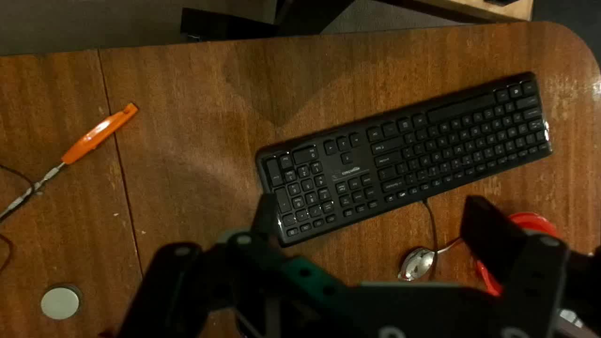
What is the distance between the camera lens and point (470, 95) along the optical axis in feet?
1.676

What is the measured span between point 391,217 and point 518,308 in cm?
45.9

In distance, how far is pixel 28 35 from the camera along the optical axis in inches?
40.58

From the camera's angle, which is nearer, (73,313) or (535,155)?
(73,313)

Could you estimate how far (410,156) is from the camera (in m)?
0.502

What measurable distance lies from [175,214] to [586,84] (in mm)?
671

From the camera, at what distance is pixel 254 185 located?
47.3 centimetres

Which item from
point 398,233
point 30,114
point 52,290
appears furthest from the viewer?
point 398,233

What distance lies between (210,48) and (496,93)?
41.9 centimetres

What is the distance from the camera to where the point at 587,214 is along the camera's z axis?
23.71 inches

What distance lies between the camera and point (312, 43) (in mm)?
463

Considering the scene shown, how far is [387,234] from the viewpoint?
527 millimetres

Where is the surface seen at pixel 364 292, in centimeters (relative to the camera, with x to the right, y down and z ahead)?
(1.5, 3.0, 8.6)

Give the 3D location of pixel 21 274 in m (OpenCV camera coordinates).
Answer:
(-0.348, 0.129, 0.428)

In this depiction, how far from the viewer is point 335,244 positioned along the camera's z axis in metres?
0.512

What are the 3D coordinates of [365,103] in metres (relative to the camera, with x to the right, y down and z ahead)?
(0.090, -0.096, 0.490)

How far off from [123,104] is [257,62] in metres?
0.175

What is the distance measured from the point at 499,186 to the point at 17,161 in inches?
26.55

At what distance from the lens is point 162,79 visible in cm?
43.0

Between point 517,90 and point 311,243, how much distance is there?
390 mm

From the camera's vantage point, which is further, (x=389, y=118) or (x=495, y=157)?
(x=495, y=157)

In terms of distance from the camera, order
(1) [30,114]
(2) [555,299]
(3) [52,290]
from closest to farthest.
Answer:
(2) [555,299] → (1) [30,114] → (3) [52,290]
